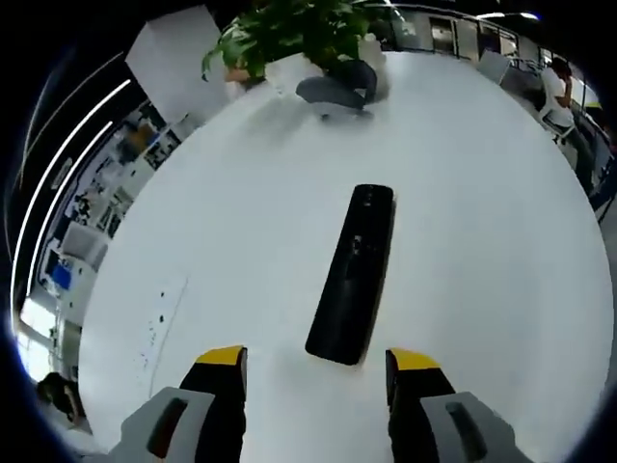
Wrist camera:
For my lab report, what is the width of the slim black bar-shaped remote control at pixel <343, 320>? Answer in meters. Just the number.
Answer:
0.039
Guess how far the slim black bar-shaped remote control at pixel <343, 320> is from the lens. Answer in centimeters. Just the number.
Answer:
12.9
